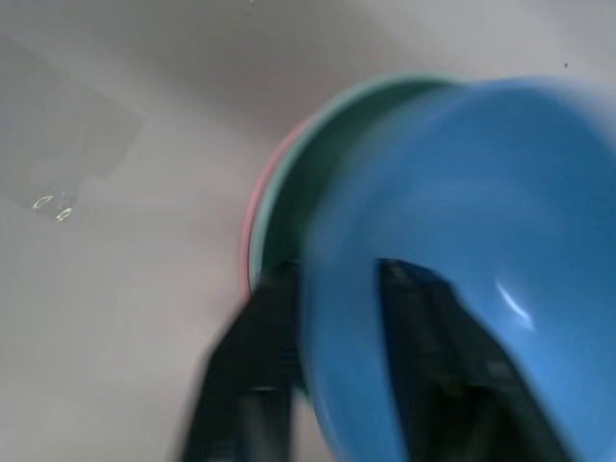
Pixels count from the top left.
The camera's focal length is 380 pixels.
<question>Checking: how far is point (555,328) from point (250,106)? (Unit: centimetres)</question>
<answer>Roughly 16.2 cm</answer>
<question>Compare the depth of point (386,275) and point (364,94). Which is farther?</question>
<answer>Point (364,94)</answer>
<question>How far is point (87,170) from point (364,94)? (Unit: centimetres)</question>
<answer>Roughly 12.1 cm</answer>
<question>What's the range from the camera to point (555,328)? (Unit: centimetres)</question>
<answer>Roughly 13.6 cm</answer>
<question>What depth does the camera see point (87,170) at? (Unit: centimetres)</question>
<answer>Roughly 16.3 cm</answer>
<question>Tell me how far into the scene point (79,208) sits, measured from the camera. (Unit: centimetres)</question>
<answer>Roughly 16.1 cm</answer>
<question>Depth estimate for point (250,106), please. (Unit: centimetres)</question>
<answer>Roughly 19.0 cm</answer>
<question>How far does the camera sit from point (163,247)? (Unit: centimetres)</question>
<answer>Roughly 17.2 cm</answer>
